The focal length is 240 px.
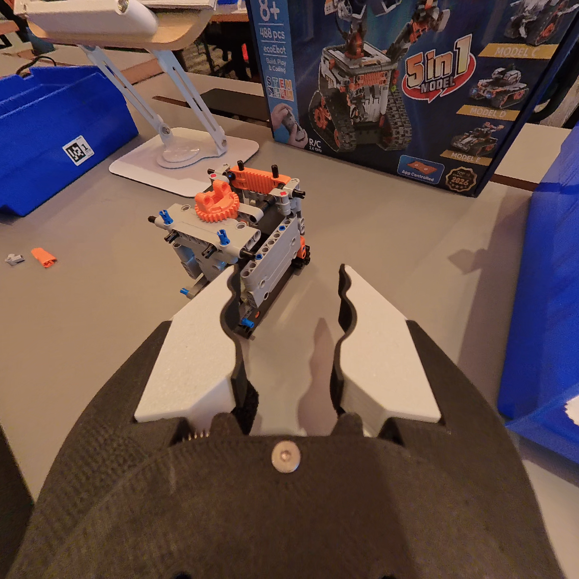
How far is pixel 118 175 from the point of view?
1.318ft

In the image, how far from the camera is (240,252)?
140mm

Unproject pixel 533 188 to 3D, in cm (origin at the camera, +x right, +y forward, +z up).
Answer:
(28.5, 28.3, 11.7)

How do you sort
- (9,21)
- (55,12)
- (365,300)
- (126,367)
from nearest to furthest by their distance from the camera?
1. (126,367)
2. (365,300)
3. (55,12)
4. (9,21)

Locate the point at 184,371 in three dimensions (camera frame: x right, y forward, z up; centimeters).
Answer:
(-3.1, 7.1, -2.4)

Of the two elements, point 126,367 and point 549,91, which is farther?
point 549,91

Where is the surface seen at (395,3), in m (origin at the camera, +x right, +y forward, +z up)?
(0.092, 0.211, 0.248)

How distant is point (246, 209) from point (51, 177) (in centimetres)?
41.6

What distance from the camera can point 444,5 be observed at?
0.639 ft

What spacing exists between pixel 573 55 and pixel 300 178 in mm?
1179

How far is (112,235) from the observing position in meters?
0.32

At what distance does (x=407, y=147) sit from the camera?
0.29m

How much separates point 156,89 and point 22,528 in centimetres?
86.5

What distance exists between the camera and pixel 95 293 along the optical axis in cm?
26.0

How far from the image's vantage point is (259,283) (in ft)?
0.57

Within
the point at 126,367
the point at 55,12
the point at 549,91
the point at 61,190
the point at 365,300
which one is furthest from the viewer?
the point at 549,91

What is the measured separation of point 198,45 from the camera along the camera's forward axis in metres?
2.96

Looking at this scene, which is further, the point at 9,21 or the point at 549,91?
the point at 9,21

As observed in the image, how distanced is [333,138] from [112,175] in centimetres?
36.4

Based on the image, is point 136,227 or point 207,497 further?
point 136,227

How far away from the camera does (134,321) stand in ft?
0.77

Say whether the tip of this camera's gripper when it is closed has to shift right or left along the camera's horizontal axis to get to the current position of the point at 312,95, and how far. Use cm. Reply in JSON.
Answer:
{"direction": "right", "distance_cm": 3.0}

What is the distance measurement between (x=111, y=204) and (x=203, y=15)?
0.26 meters

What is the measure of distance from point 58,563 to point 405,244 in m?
0.28

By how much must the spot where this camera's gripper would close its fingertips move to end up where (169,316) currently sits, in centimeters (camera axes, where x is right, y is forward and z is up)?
(-11.7, 8.2, -4.1)

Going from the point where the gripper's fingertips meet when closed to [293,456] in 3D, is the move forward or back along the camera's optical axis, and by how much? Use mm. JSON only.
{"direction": "back", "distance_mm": 100}

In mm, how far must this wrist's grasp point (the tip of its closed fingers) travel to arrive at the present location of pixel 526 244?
238
